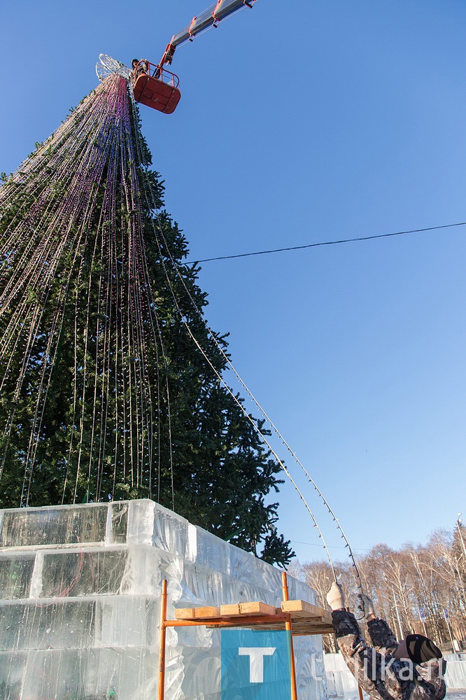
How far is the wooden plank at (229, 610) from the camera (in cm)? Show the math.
Edges: (220, 611), (240, 609)
Physical span ≈ 17.2 cm
Span in the image = √((240 − 220)² + (611 − 609)²) = 20 px
Focal length ≈ 470 px
Depth = focal length × physical span / span in the image = 470 × 17.2 / 20 = 404.2 cm
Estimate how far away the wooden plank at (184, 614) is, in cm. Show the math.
Edges: (174, 613), (195, 613)
Physical span ≈ 18.5 cm
Span in the image = 195 − 174 = 21 px
Depth = focal length × physical span / span in the image = 470 × 18.5 / 21 = 414.0 cm
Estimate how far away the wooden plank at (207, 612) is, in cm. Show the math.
Edges: (194, 613), (220, 612)
Physical span ≈ 22.4 cm
Span in the image = √((220 − 194)² + (613 − 612)²) = 26 px
Depth = focal length × physical span / span in the image = 470 × 22.4 / 26 = 404.9 cm
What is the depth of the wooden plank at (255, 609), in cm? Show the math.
Edges: (239, 607), (276, 609)
Physical span ≈ 30.2 cm
Span in the image = √((276 − 239)² + (609 − 607)²) = 37 px
Depth = focal length × physical span / span in the image = 470 × 30.2 / 37 = 383.6 cm
